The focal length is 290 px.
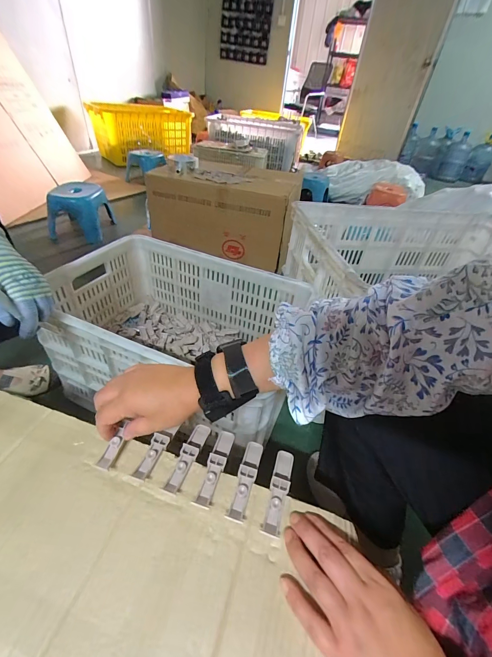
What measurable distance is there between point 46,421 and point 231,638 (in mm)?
307

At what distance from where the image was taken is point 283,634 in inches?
9.61

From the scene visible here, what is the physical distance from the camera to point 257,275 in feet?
2.293

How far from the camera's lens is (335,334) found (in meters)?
0.279

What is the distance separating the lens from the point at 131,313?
82.8 centimetres

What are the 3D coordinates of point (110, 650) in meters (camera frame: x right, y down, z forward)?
(-0.107, 0.254, 0.227)

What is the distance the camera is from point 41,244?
1423 millimetres

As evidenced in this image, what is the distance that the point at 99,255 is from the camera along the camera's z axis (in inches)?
27.69

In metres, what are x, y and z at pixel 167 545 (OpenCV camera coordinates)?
(-0.077, 0.213, 0.284)

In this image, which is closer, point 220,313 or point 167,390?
point 167,390

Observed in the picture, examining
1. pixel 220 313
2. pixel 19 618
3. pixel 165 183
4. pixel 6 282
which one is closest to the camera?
pixel 19 618

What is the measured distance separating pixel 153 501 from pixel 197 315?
59.8 cm

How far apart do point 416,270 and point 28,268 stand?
3.687 feet

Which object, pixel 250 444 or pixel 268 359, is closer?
pixel 268 359

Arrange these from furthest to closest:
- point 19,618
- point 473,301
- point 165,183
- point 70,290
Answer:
point 165,183 > point 70,290 > point 19,618 > point 473,301

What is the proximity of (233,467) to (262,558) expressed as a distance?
0.255 m

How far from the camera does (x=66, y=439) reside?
1.163 feet

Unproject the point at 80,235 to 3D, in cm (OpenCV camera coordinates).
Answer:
(-89.2, -50.1, 156.0)

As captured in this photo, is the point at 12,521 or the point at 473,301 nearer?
the point at 473,301

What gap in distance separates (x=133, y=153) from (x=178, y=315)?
1999 millimetres

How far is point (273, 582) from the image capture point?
26.9cm

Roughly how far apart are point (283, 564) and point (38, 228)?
70.62 inches

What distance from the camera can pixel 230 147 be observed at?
218.6 centimetres
